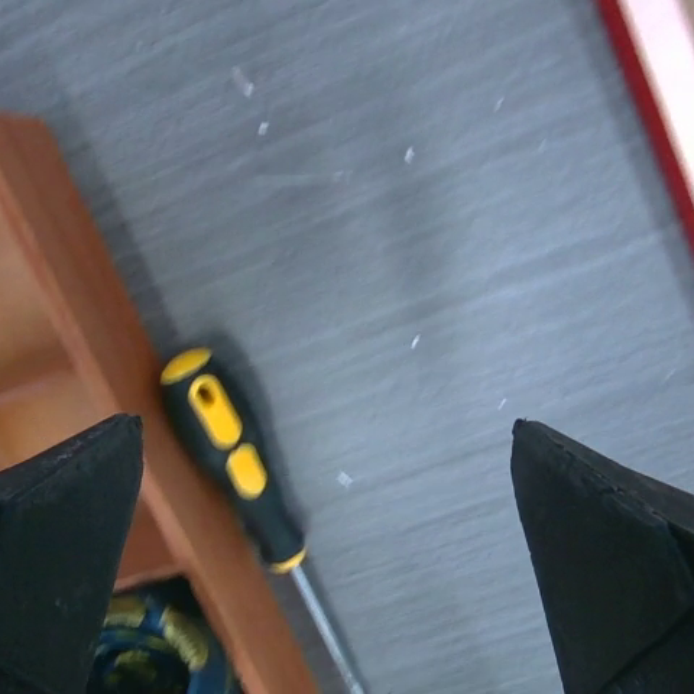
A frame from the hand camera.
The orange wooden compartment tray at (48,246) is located 12 cm from the end effector's fingertips.
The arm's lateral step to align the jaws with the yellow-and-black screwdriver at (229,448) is 4 cm to the left.
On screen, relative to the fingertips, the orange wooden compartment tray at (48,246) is higher.
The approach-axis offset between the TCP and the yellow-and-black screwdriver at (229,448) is 5 cm.
